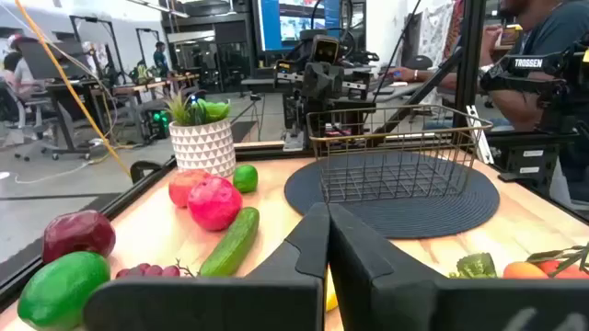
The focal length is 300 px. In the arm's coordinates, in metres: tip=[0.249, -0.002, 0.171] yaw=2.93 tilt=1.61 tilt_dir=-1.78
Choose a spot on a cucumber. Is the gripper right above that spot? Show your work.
Cucumber: at (224, 261)
Spot straight below the gripper: below the picture
Gap right in the picture ≈ -0.105 m
Gap up in the picture ≈ 0.190 m
Picture right, in the arm's axes = (cos(yaw), sin(yaw)) = (cos(2.93), sin(2.93)) = (-0.978, 0.210)
Picture up, in the arm's axes = (-sin(yaw), cos(yaw)) = (-0.210, -0.978)
Move = gap right × picture right + gap up × picture up = -0.105 × (-0.978, 0.210) + 0.190 × (-0.210, -0.978) = (0.063, -0.208) m
New position = tip + move = (0.249, -0.002) + (0.063, -0.208) = (0.312, -0.210) m
Length of the move = √(0.063² + (-0.208)²) = 0.217 m
Lined up (within 0.02 m)? 0.217 ≥ 0.02, so no
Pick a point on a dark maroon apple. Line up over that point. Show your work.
Dark maroon apple: at (80, 231)
Spot straight below the gripper: below the picture
Gap right in the picture ≈ -0.288 m
Gap up in the picture ≈ 0.222 m
Picture right, in the arm's axes = (cos(yaw), sin(yaw)) = (cos(2.93), sin(2.93)) = (-0.978, 0.210)
Picture up, in the arm's axes = (-sin(yaw), cos(yaw)) = (-0.210, -0.978)
Move = gap right × picture right + gap up × picture up = -0.288 × (-0.978, 0.210) + 0.222 × (-0.210, -0.978) = (0.235, -0.278) m
New position = tip + move = (0.249, -0.002) + (0.235, -0.278) = (0.484, -0.280) m
Length of the move = √(0.235² + (-0.278)²) = 0.364 m
Lined up before the move (within 0.02 m)? 0.364 ≥ 0.02, so no
